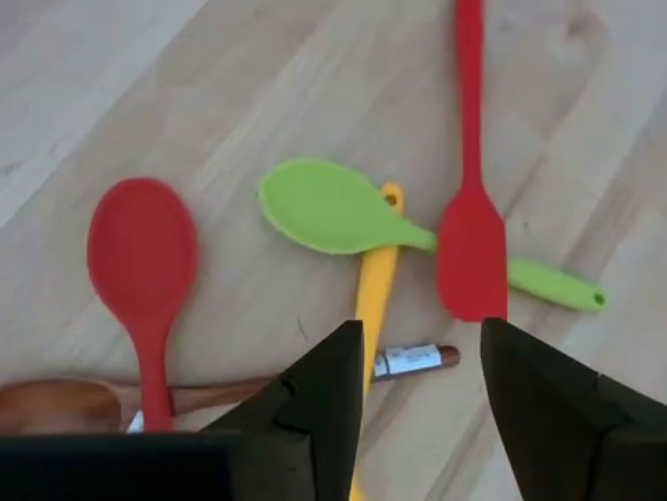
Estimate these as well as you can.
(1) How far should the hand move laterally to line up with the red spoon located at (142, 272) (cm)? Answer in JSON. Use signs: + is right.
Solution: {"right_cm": -10.8}
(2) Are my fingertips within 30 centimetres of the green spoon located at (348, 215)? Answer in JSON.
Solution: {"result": true}
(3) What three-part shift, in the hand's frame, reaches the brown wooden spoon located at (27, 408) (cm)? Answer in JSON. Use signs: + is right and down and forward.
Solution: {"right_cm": -14.9, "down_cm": 6.2, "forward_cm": 4.8}
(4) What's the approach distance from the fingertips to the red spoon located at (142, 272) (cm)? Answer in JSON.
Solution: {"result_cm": 7.6}
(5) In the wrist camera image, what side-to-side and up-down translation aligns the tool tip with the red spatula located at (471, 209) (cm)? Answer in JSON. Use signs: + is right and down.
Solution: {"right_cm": 3.6, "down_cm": 0.0}
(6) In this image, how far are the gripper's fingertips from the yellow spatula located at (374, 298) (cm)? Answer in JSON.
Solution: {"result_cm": 10.4}
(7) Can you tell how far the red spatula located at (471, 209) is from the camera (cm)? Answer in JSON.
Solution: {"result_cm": 22.3}
